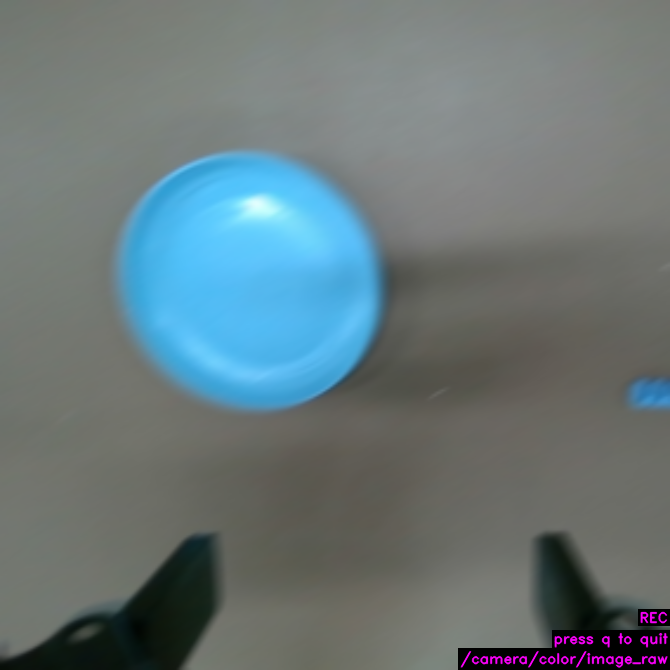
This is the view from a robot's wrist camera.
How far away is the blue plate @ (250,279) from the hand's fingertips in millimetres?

approximately 310 mm

